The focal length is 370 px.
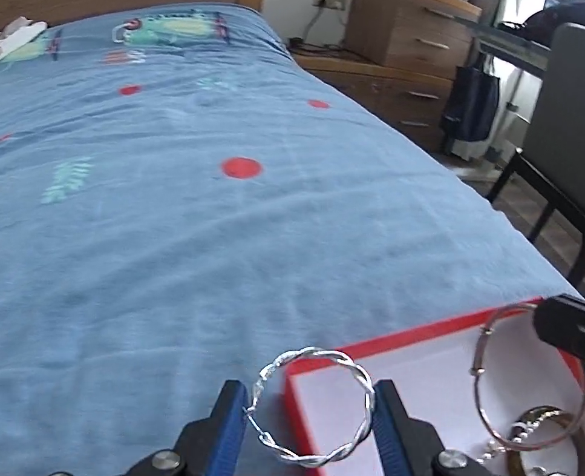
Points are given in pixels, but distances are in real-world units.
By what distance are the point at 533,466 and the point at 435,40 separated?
1727mm

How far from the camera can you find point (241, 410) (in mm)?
106

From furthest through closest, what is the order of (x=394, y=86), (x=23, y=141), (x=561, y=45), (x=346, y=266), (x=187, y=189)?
(x=394, y=86), (x=561, y=45), (x=23, y=141), (x=187, y=189), (x=346, y=266)

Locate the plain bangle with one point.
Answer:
(533, 369)

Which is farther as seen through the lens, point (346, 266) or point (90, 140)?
point (90, 140)

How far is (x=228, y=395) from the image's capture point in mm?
102

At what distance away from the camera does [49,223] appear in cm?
30.0

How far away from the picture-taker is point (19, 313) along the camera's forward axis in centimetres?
21.7

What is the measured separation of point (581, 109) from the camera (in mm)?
678

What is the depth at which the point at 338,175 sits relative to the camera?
16.31 inches

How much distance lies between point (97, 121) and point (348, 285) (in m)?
0.460

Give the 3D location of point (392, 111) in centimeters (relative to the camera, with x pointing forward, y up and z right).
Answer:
(163.3, 60.6, 45.8)

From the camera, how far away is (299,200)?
362 millimetres

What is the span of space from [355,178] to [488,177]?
1.644 meters

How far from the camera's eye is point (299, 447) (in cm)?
17.5

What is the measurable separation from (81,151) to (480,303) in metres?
0.482

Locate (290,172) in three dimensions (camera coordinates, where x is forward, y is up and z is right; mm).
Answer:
(409, 72, -3)

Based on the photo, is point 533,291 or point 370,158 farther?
point 370,158

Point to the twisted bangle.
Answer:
[313,409]
